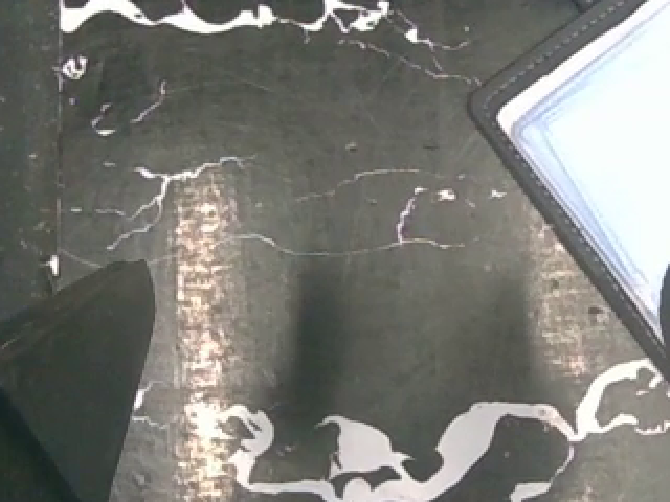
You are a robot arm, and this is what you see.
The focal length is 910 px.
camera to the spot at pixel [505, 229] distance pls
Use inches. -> Approx. 9.4 in.
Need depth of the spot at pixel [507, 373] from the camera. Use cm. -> Approx. 23.8 cm.
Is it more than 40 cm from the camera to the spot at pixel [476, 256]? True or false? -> False.
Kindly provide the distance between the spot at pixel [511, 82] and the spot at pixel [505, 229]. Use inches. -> Approx. 1.5 in.
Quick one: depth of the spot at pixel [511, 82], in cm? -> Approx. 23.6 cm.
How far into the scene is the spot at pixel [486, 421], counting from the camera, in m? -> Approx. 0.238 m.
